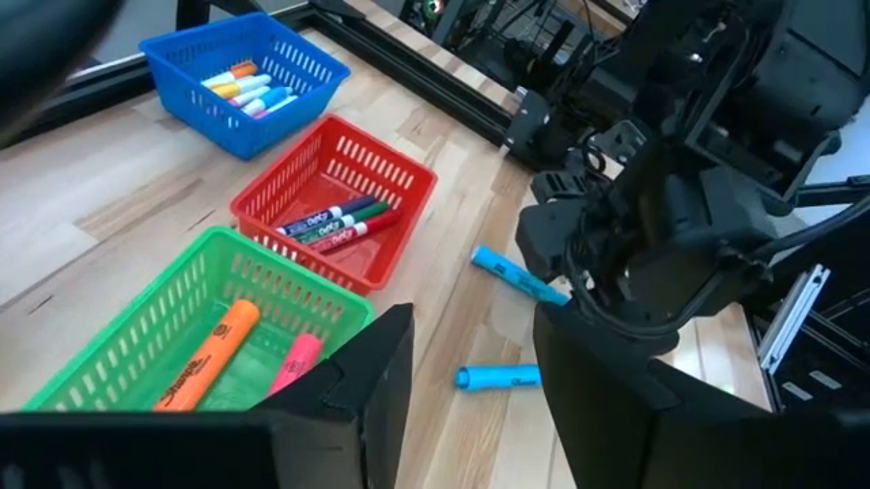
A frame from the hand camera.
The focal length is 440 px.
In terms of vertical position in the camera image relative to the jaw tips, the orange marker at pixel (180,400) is further down.
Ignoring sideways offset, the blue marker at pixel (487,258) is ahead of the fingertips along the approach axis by 303 mm.
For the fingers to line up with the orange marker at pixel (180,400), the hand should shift 149 mm left.
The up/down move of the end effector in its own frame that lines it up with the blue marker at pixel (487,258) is 100 mm down.
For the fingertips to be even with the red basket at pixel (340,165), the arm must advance 313 mm.
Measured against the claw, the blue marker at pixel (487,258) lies right.
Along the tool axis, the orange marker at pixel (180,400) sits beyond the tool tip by 96 mm.
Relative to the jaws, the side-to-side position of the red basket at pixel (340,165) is 102 mm left.
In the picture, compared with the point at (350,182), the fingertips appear lower.
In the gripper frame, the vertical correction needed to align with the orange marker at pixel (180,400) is 101 mm down.
